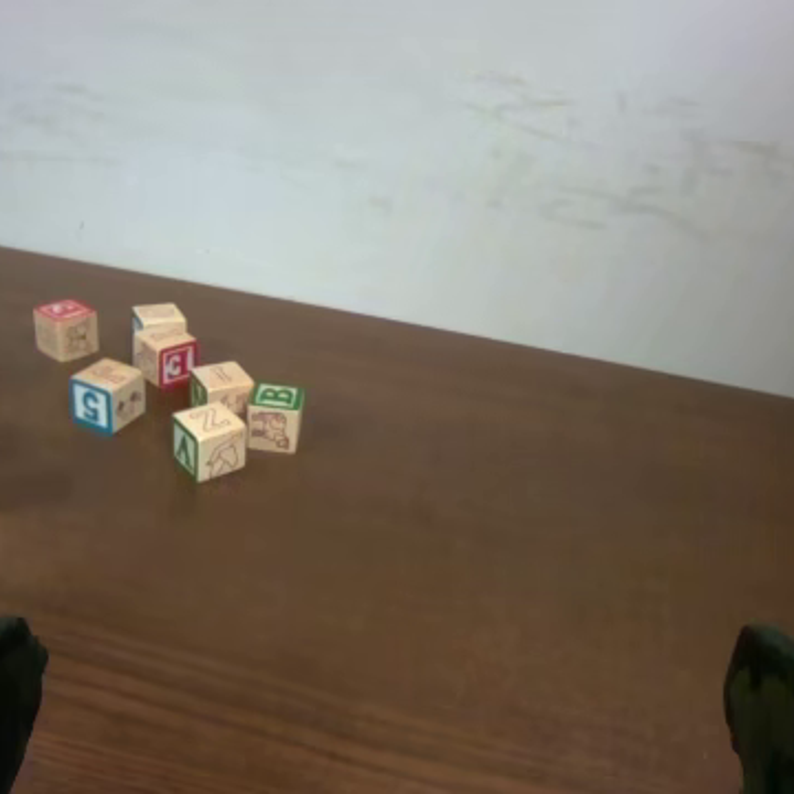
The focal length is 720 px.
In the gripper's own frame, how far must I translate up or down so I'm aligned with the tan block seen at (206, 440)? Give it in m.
0.111 down
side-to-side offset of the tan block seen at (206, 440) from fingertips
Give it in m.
0.095 to the left
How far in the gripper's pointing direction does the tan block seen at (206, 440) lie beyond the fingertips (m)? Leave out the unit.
0.269
